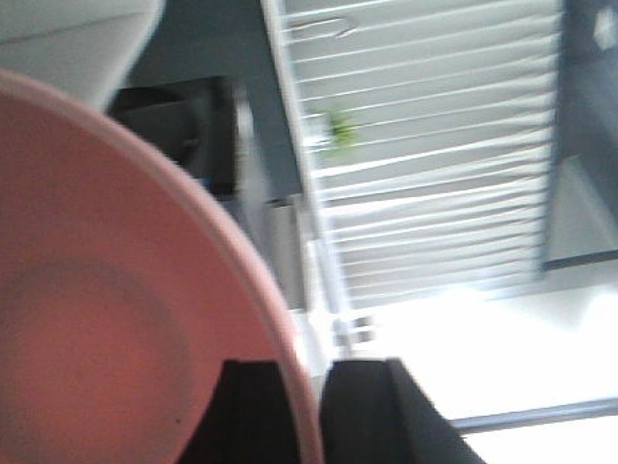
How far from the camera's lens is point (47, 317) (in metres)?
0.16

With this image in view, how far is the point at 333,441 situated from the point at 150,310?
2.95 inches

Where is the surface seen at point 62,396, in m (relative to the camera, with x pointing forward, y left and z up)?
(0.159, 0.059, -0.040)

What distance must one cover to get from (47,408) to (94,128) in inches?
3.54

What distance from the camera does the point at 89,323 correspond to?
156 millimetres

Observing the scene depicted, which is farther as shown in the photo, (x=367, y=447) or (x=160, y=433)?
(x=160, y=433)

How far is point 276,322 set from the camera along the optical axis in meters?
0.10

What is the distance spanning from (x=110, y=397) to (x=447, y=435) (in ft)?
0.32

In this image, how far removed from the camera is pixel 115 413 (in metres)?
0.16

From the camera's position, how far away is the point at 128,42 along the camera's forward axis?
1025 millimetres

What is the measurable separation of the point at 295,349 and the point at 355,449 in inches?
0.71

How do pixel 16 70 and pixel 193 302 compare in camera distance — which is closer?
pixel 193 302

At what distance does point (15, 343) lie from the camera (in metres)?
0.16

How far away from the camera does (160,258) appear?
0.471 feet

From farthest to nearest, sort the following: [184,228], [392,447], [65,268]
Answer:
[65,268], [184,228], [392,447]

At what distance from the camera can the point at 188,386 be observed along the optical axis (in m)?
0.15

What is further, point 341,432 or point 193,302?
point 193,302

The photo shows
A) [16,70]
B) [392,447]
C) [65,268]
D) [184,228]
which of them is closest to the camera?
[392,447]

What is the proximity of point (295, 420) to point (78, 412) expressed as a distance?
8.8 cm

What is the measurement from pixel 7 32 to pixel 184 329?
0.99 m

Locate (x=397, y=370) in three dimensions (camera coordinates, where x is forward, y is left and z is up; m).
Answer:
(0.105, -0.014, -0.022)

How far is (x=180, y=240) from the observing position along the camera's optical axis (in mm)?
136

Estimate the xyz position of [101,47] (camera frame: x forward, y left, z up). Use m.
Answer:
(1.014, 0.319, 0.283)
